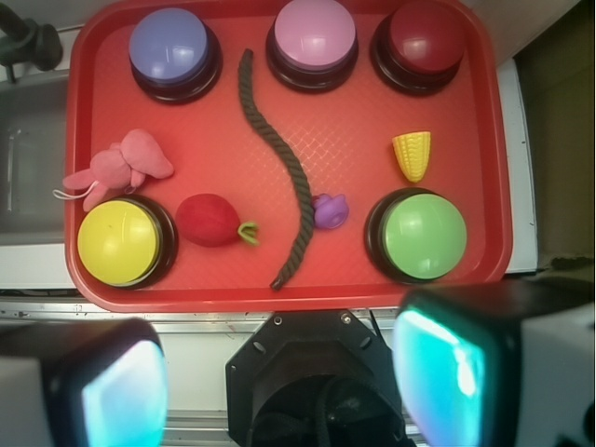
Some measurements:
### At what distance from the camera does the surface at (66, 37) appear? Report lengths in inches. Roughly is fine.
Around 11 inches

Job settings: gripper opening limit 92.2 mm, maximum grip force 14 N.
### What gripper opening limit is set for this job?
The gripper opening limit is set to 92.2 mm.

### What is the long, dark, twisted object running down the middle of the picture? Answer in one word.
Rope

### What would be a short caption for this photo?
Colourful buttons and toys on a tray

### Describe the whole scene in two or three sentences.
A red tray holds five round buttons with dark bases, coloured blue, pink, red, yellow and green. Between them lie a dark rope, a pink soft toy, a red plush item with a green loop, a small purple object and a yellow toy corn cob. Parts of a gripper with glowing blue-green pads reach in from the bottom of the view.

